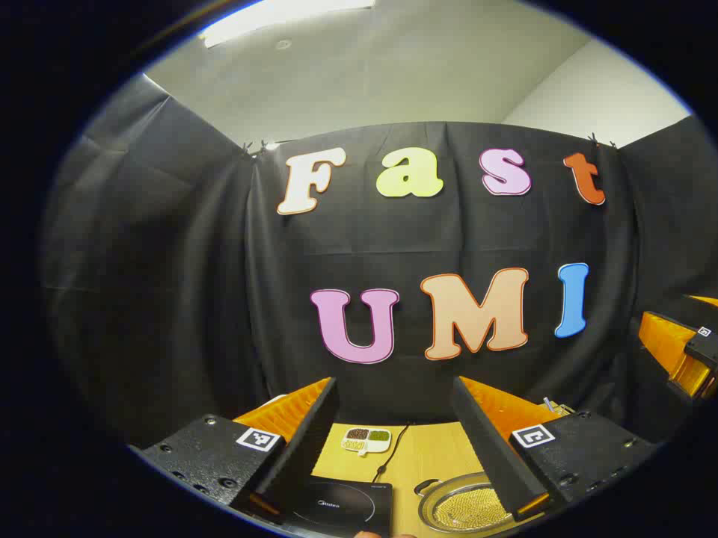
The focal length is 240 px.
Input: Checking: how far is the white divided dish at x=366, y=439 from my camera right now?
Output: 0.613 m
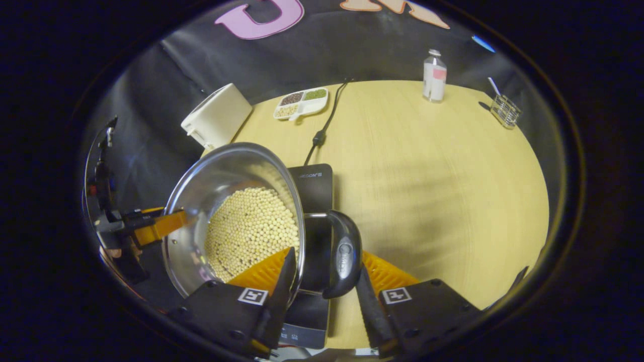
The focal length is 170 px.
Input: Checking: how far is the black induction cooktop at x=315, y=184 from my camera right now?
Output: 0.205 m
